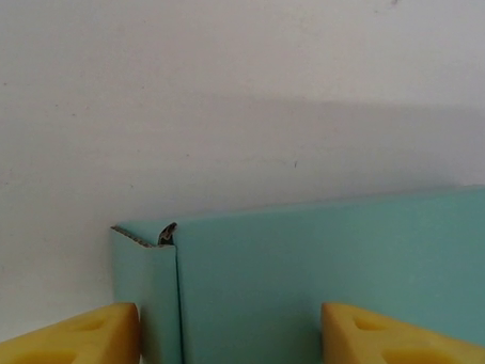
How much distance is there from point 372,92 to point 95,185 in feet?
0.340

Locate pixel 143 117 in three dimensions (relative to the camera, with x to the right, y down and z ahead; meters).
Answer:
(-0.028, -0.018, 0.117)

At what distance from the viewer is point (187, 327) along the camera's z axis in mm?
79

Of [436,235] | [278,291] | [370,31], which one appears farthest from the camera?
[370,31]

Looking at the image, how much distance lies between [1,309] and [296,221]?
7.7 centimetres

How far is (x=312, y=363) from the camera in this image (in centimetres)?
9.1

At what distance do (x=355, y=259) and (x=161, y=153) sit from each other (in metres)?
0.060

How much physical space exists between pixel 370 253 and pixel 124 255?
0.058 metres

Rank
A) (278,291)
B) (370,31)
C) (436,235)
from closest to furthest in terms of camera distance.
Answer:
(278,291)
(436,235)
(370,31)

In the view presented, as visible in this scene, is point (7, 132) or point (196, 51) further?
point (196, 51)

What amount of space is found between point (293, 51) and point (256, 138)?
0.033 m

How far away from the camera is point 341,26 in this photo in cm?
14.8

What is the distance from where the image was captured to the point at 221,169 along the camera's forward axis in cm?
12.9

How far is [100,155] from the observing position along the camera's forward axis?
112mm

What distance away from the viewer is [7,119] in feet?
0.331

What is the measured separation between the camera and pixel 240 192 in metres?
0.132

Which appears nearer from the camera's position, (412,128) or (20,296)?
(20,296)

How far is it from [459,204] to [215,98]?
2.96 inches

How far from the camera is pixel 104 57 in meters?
0.111

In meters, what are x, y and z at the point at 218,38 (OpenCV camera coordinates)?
(-0.007, -0.044, 0.126)

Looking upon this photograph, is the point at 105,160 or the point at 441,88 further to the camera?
the point at 441,88

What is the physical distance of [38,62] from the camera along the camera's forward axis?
103 mm

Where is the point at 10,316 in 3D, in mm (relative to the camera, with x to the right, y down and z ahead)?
(-59, 34, 104)
